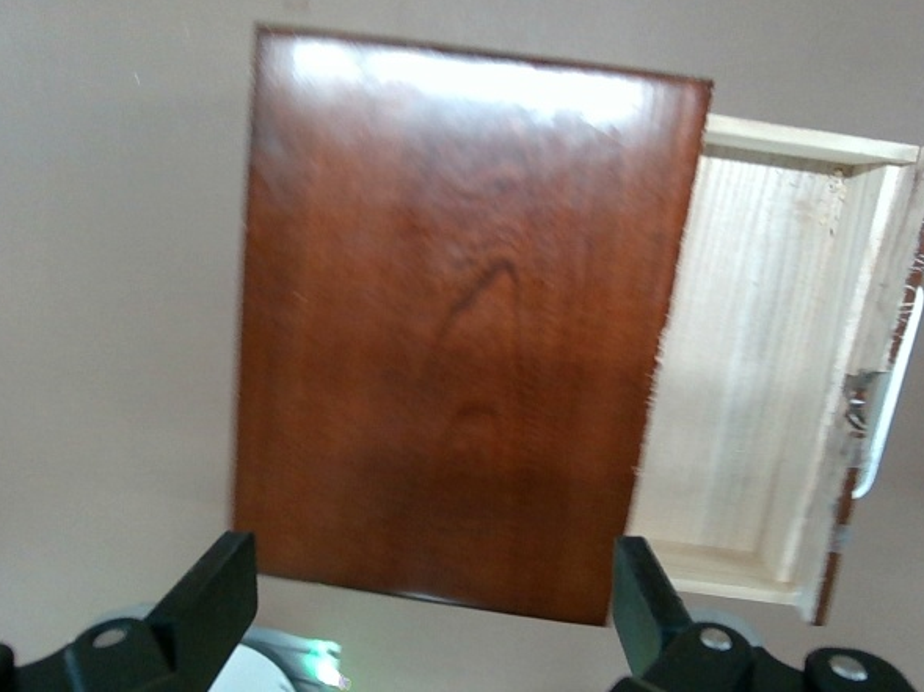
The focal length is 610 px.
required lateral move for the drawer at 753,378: right
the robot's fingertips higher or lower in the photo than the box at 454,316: lower
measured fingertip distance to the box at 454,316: 0.202 m
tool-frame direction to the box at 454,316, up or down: up
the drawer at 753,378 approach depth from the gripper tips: 0.289 m
